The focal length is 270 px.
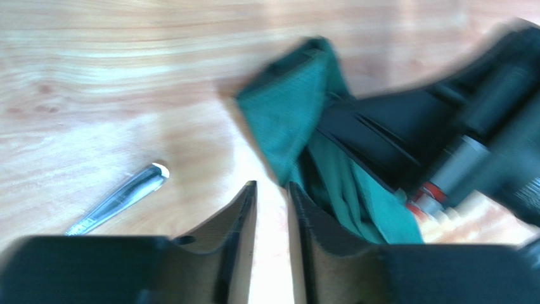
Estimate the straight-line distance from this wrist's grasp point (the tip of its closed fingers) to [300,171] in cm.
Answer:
6.3

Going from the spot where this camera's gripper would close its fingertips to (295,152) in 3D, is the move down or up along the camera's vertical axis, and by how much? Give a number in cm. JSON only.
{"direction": "up", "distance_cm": 2.0}

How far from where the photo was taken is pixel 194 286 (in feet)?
0.17

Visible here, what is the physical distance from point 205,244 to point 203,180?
0.12 meters

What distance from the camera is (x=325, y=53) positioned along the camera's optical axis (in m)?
0.19

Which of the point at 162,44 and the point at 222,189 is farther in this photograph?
the point at 222,189

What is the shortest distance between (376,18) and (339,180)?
13.4 centimetres

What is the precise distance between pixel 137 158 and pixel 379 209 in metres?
0.19

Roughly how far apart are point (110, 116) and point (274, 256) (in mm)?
155

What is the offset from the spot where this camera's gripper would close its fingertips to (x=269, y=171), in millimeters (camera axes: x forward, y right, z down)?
(57, -3, -5)

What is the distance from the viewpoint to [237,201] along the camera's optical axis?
0.375 feet

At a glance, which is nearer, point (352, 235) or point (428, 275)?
point (428, 275)

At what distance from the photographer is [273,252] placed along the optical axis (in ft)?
0.72

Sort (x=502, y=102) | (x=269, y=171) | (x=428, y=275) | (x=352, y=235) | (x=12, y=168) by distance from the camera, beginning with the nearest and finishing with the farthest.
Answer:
(x=428, y=275), (x=352, y=235), (x=502, y=102), (x=12, y=168), (x=269, y=171)

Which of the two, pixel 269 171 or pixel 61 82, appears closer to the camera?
pixel 61 82

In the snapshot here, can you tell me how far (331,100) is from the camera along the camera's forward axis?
191 mm

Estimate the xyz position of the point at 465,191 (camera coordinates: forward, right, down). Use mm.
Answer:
(136, 96, 19)

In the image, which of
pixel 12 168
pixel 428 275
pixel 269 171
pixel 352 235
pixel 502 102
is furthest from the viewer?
pixel 269 171

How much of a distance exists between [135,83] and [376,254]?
0.17 metres

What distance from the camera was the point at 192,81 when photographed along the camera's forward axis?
0.17 metres

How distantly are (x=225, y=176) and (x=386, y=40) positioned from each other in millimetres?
172

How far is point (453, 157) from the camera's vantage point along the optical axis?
13.6 centimetres

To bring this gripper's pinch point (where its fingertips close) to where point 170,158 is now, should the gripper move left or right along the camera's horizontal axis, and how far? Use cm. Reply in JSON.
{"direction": "left", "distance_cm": 6.6}

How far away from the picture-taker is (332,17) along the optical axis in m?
0.20

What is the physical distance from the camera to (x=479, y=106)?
5.11 inches

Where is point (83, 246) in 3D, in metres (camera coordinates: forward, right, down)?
(0.033, -0.023, 0.011)

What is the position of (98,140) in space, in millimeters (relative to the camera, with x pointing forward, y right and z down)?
(161, -104, -8)
